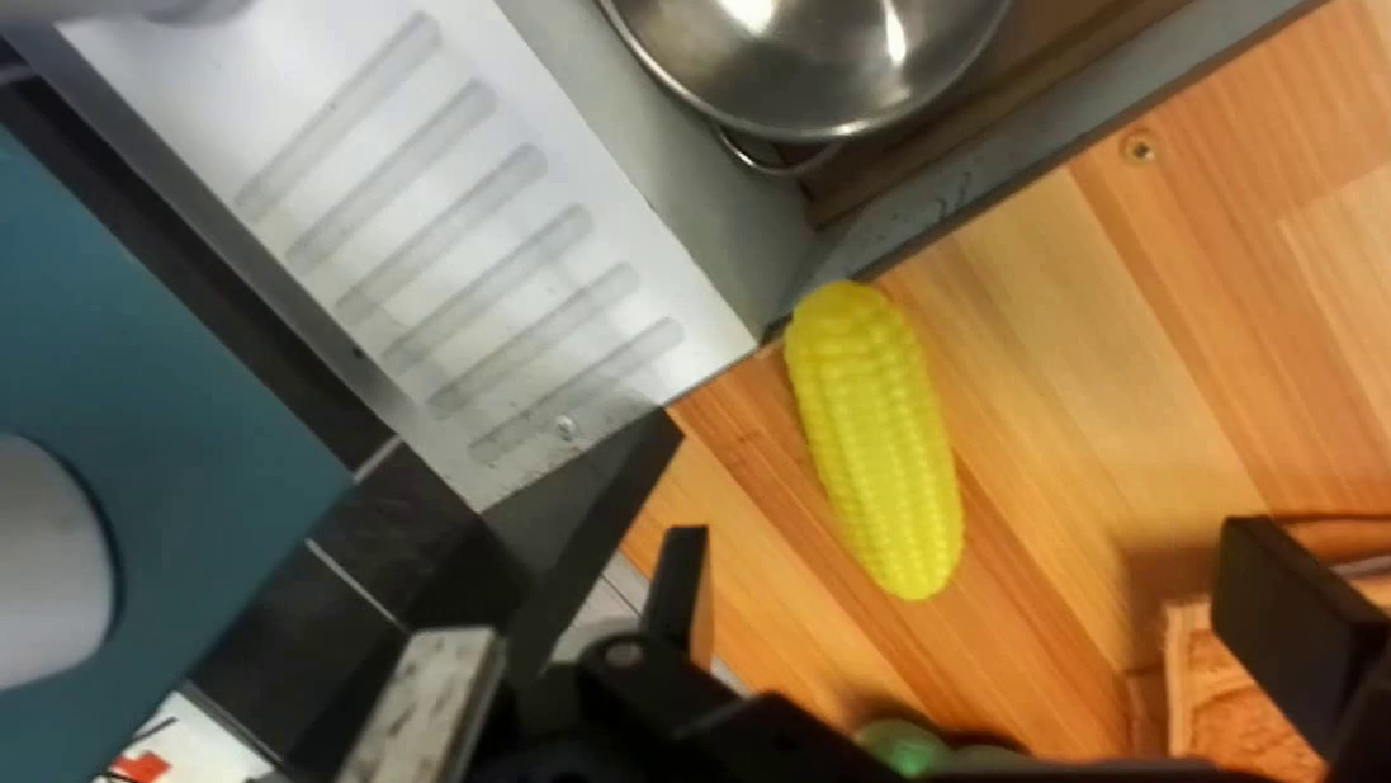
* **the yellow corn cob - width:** 3.5 centimetres
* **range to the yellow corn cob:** 22.1 centimetres
